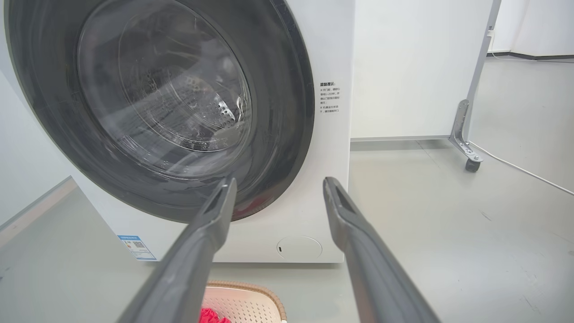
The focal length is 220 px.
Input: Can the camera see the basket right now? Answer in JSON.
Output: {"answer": true}
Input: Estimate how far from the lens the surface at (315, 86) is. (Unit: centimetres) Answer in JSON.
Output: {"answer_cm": 34.5}
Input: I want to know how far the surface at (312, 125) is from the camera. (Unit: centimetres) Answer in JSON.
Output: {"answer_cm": 35.9}
